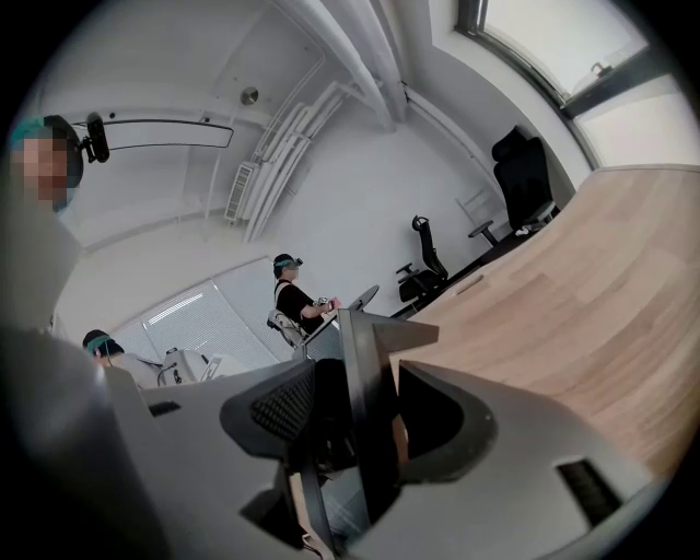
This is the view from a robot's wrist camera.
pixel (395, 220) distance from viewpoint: 2.04 m
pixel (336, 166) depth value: 2.06 m
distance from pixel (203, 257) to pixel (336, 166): 2.35 m
